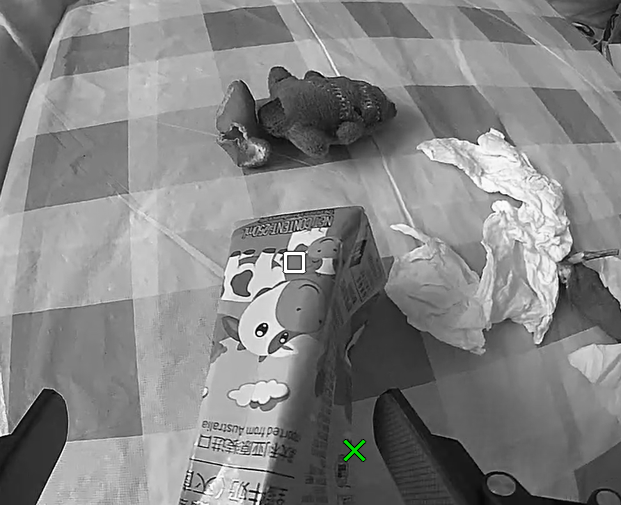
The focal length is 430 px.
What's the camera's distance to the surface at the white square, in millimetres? 113
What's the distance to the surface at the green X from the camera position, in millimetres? 138
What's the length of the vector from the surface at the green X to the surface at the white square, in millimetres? 73
